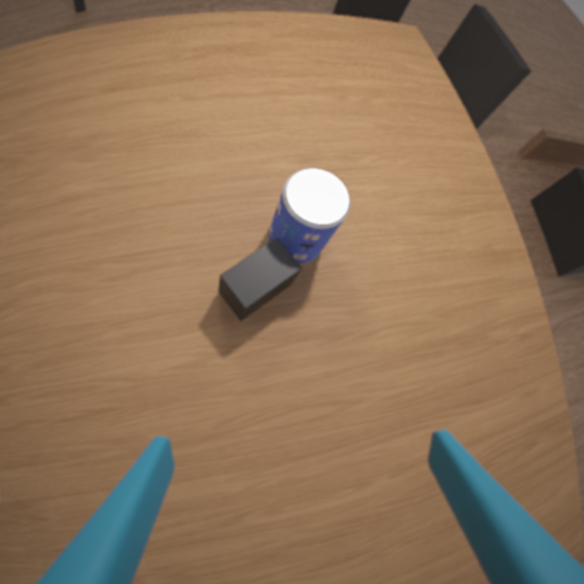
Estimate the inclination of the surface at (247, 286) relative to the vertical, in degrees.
approx. 90°
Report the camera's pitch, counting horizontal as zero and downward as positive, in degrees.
approx. 69°
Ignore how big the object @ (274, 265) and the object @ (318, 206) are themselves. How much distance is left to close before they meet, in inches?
approx. 0.3 in
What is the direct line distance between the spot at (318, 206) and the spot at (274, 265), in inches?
approx. 3.1 in
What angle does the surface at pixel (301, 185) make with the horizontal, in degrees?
approx. 0°
